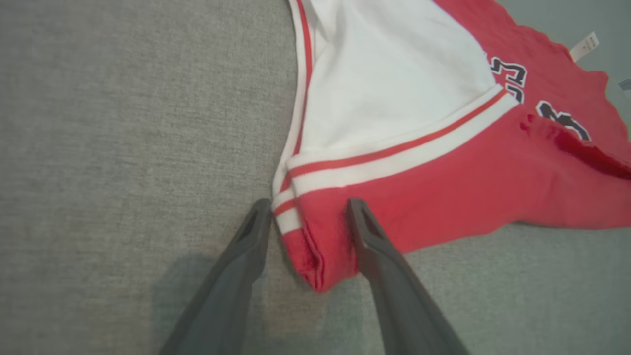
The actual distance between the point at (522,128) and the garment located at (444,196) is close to 10.2 cm.
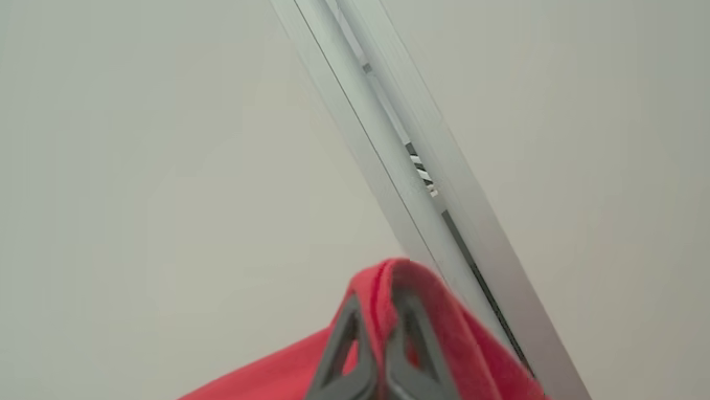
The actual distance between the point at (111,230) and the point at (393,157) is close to 32.6 cm.
